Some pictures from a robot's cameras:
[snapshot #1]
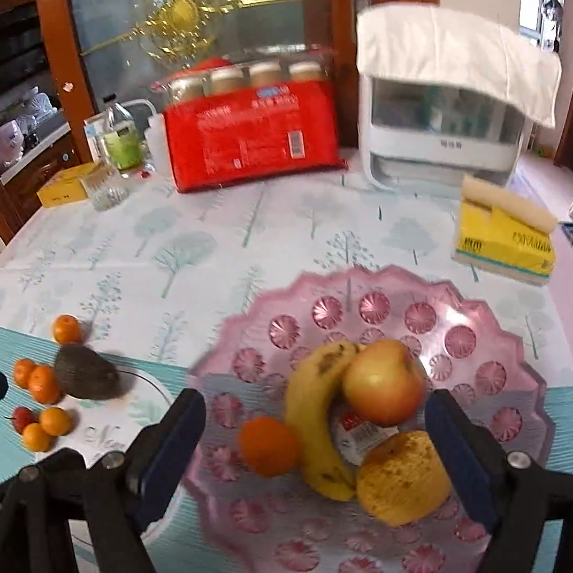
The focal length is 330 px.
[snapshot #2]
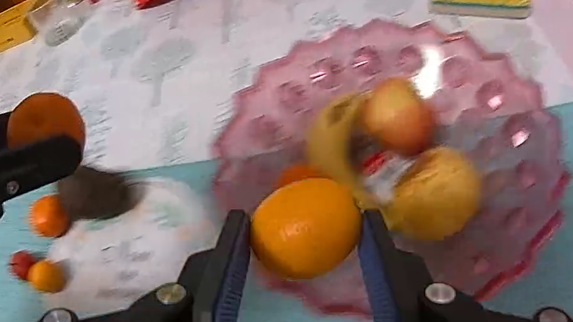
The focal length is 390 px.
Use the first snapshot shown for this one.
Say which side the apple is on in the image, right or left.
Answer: Right
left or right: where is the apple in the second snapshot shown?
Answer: Right
